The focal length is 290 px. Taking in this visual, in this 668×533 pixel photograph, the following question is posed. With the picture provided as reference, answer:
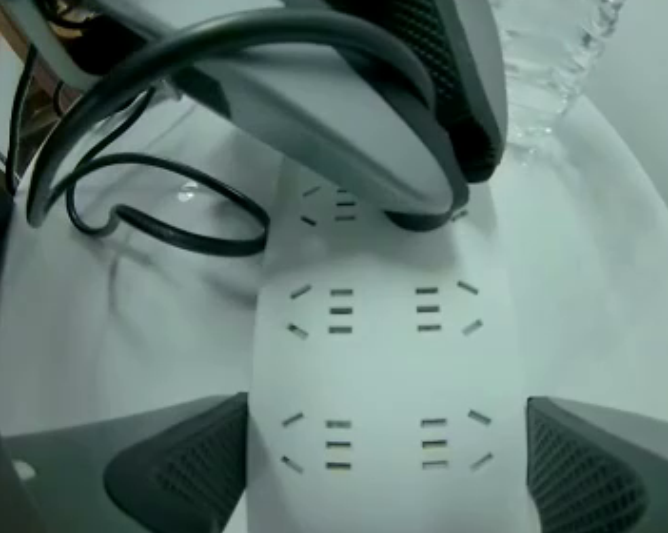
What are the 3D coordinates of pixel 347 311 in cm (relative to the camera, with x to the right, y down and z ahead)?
(0.4, 1.4, 9.2)

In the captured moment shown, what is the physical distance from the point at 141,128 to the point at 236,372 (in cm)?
22.5

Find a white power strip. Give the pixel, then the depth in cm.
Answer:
(381, 408), 8.1 cm

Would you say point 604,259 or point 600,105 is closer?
point 604,259

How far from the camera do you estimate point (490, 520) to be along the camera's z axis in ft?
0.198

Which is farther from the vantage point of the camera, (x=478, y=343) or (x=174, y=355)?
(x=174, y=355)

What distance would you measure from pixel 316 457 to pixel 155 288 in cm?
13.8

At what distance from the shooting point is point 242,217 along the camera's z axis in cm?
15.9

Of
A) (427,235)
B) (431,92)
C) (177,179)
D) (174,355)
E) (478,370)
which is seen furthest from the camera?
(177,179)

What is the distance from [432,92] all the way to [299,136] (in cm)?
3.2

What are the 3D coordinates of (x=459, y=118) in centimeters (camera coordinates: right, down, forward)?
(3.1, -3.8, 6.4)

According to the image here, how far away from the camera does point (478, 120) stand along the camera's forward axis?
62 millimetres

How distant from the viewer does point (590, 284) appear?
105 mm

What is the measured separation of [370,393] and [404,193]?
0.059 meters

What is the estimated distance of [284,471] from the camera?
0.079 metres

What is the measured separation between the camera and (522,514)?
0.192 feet

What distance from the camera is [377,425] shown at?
79 mm

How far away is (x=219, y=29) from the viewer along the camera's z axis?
1.59 inches
